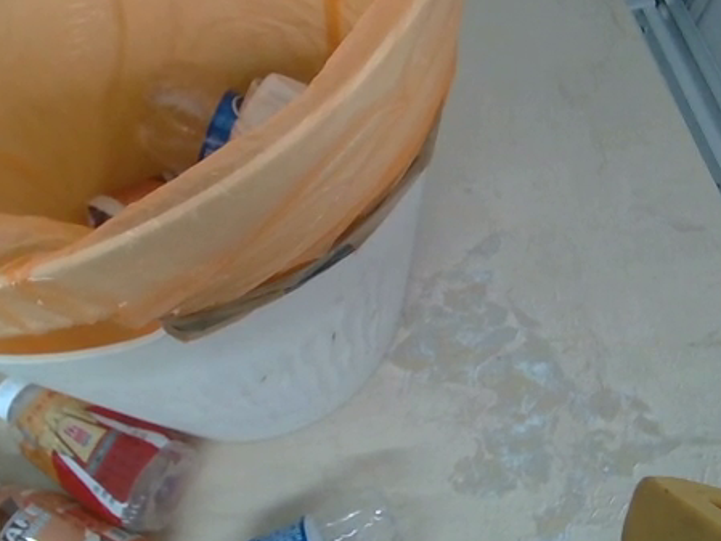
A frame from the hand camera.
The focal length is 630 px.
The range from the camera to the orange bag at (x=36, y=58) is 338 mm.
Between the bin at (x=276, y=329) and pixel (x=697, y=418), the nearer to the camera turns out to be the bin at (x=276, y=329).
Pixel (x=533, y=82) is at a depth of 497 mm.
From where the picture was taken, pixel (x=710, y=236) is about 436 mm away.
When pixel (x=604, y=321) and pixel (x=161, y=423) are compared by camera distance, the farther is pixel (x=604, y=321).
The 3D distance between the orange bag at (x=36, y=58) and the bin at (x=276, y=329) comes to 241 mm.
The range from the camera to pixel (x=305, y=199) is 139 mm.
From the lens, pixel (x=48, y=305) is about 128 mm away.
